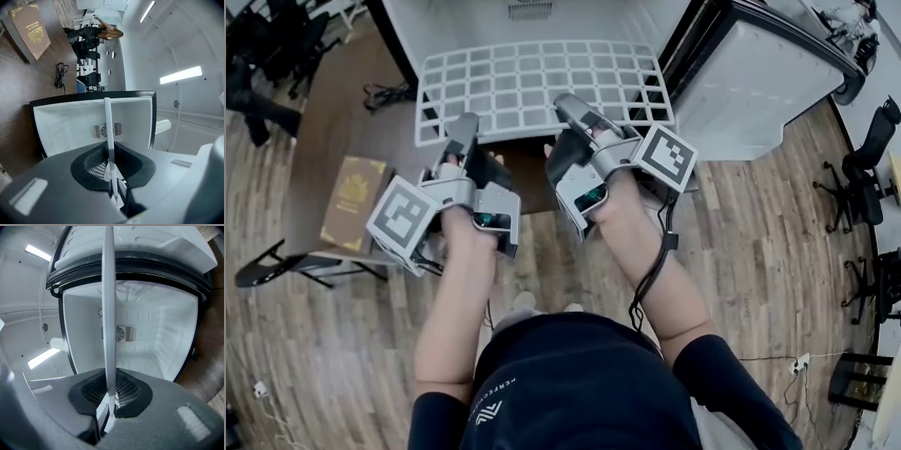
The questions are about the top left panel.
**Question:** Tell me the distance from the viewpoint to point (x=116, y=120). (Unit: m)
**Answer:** 0.403 metres.

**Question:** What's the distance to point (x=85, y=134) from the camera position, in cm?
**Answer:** Maybe 38.1 centimetres.

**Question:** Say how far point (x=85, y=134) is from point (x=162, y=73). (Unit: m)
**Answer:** My estimate is 2.963 metres.

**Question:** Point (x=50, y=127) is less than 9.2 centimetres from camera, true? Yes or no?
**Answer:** no

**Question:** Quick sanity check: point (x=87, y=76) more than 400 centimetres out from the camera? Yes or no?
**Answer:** no

